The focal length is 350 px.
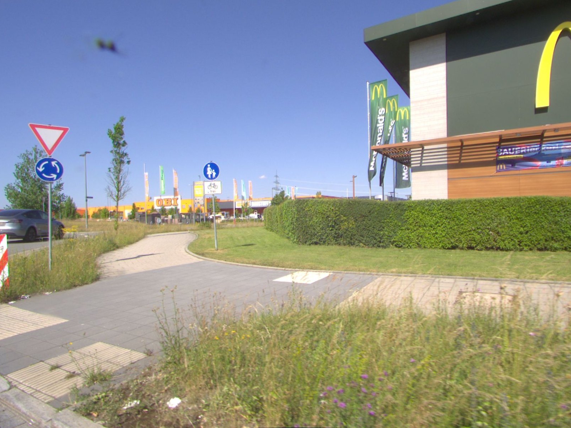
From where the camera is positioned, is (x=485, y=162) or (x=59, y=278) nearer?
(x=59, y=278)

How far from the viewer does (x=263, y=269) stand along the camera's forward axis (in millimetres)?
8551

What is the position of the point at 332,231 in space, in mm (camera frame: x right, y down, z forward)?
(1666, 608, 12432)

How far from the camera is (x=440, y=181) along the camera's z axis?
1565cm

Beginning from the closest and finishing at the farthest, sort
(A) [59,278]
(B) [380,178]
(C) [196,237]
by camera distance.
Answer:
(A) [59,278]
(C) [196,237]
(B) [380,178]

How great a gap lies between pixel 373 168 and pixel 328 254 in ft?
48.8

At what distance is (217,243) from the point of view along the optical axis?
14179 mm

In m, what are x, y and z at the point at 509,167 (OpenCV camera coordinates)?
(9.25, -1.85, 14.23)

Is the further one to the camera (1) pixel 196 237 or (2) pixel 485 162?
(1) pixel 196 237

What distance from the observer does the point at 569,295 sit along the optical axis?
16.6 ft

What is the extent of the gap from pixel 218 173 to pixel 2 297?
683cm

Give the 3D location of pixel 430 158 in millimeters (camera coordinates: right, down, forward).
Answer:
(6674, -2426, 15888)

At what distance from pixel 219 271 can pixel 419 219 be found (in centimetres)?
613

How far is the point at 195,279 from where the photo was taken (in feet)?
25.1

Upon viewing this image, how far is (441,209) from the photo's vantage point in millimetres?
10061

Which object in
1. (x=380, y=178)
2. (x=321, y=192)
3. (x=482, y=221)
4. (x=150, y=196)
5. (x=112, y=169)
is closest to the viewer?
(x=482, y=221)

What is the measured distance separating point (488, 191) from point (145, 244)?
49.0 ft

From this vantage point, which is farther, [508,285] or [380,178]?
[380,178]

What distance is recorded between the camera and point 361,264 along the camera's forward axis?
8594 millimetres

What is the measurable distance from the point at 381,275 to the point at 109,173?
56.4 feet

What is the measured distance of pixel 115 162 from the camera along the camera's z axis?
1920 centimetres

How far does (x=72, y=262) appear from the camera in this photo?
8.79 meters

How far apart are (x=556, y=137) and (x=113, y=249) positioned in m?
17.7
